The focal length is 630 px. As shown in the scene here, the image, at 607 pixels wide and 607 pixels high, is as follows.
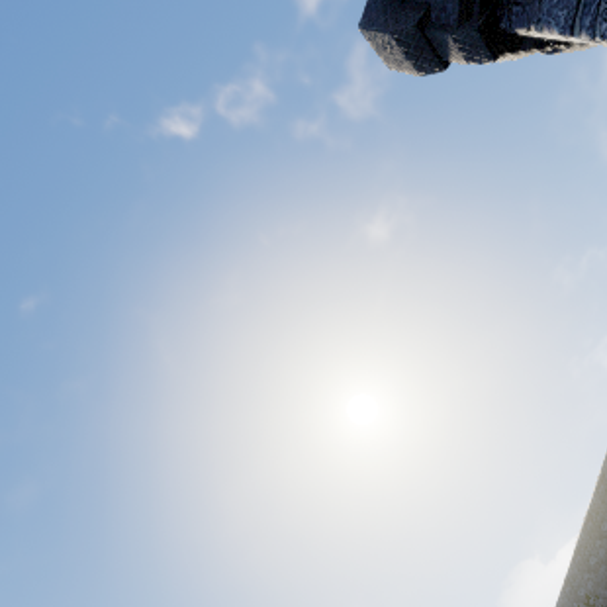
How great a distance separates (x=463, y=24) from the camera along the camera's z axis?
12885 mm

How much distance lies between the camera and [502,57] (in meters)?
15.2

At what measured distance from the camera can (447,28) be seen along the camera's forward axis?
1315cm

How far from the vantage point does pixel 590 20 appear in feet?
36.3

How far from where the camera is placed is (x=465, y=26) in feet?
42.1

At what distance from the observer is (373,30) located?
14.4 m

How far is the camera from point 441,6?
1323 cm

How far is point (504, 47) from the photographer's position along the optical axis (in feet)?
43.1
